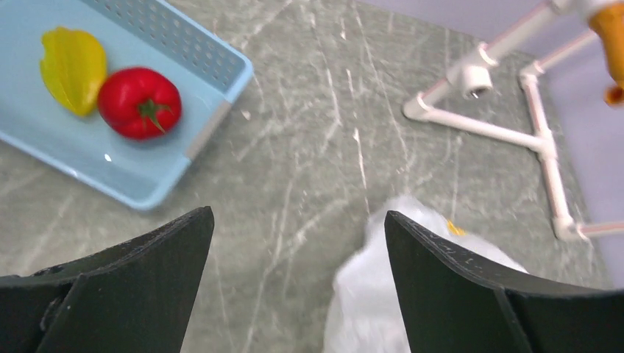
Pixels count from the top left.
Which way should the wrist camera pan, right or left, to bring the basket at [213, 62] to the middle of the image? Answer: left
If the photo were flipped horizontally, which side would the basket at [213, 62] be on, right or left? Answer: right
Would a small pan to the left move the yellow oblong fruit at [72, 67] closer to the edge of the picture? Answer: no
